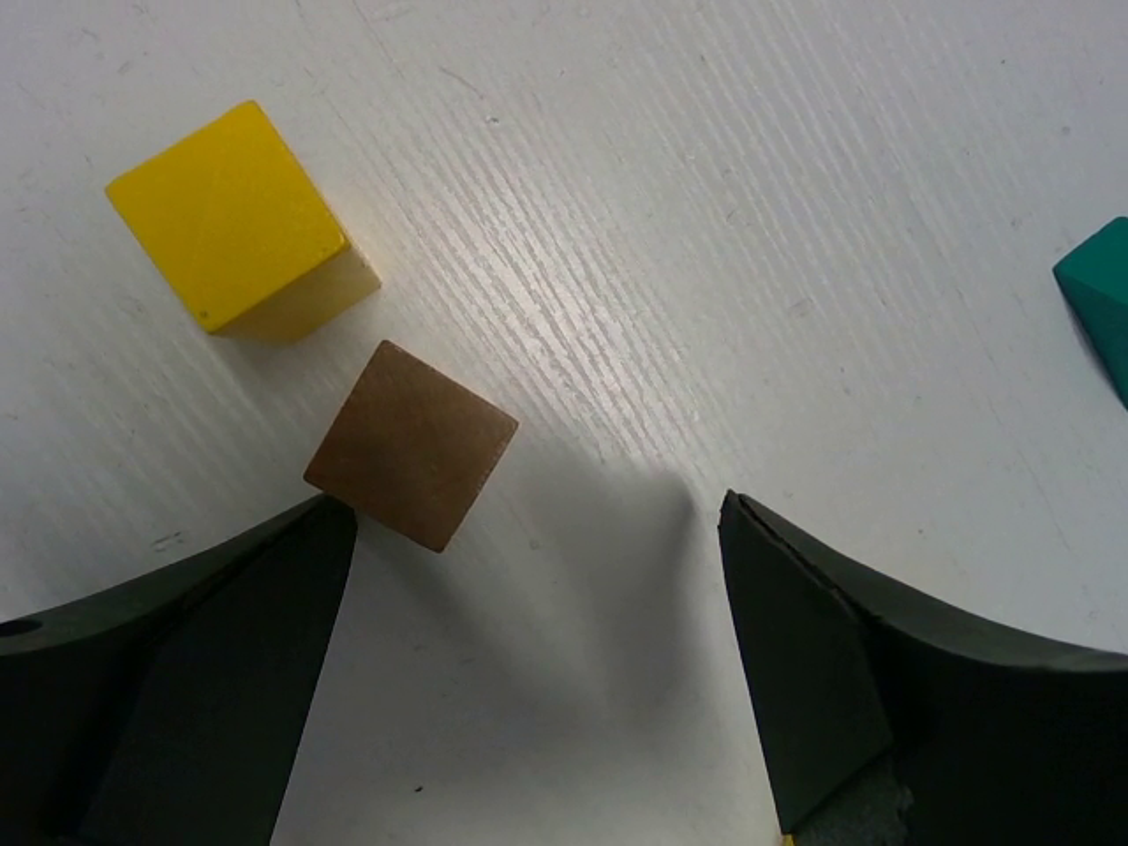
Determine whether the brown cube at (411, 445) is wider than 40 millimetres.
no
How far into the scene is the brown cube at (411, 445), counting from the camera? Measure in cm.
10.3 centimetres
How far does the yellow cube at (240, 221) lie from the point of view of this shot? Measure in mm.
97 millimetres
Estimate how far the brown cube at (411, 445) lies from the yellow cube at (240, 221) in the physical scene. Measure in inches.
1.6 inches
